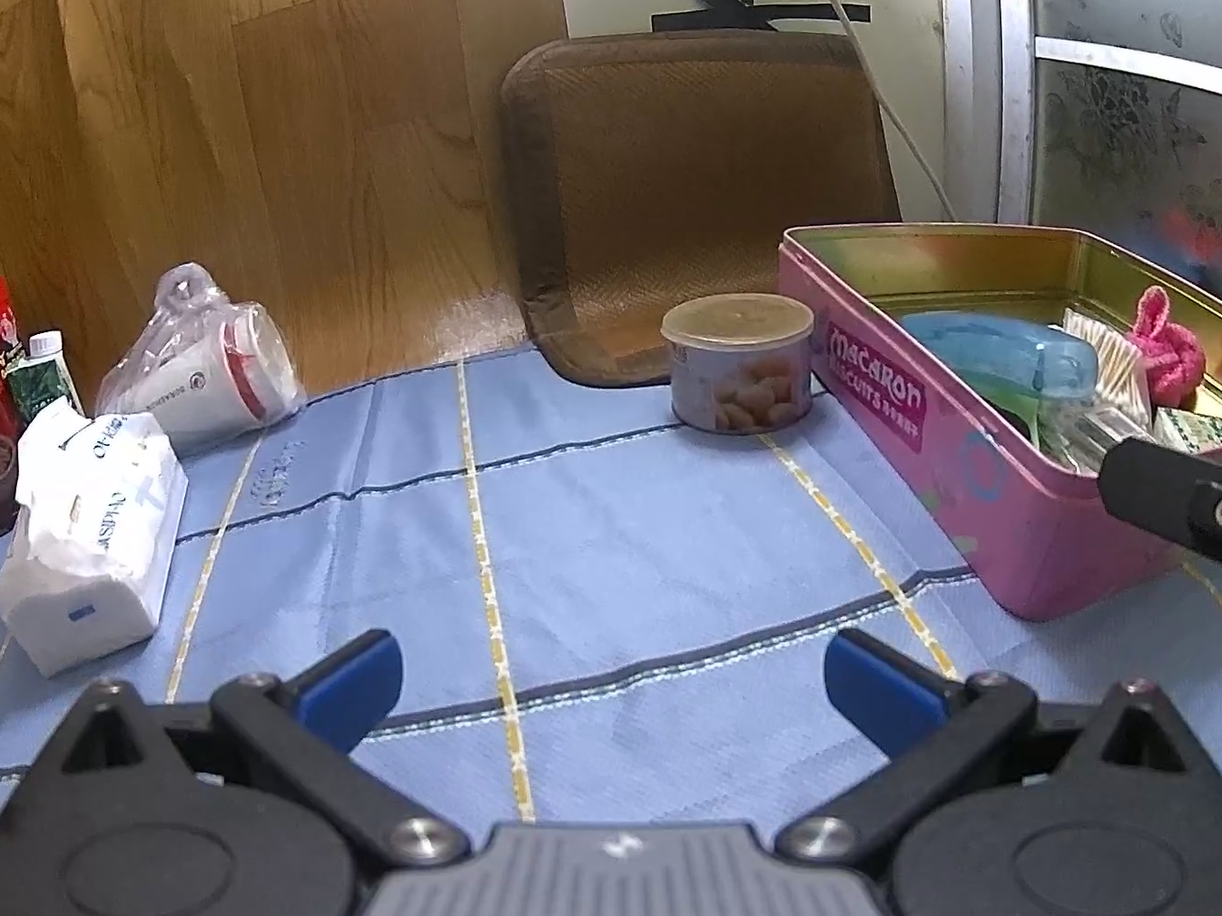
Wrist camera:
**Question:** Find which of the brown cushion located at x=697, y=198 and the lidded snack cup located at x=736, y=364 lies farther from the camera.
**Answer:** brown cushion

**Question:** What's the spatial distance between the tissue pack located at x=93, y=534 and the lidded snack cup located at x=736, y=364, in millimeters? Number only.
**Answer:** 335

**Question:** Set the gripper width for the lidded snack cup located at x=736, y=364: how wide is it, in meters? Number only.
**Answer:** 0.074

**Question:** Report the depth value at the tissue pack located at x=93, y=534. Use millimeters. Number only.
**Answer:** 251

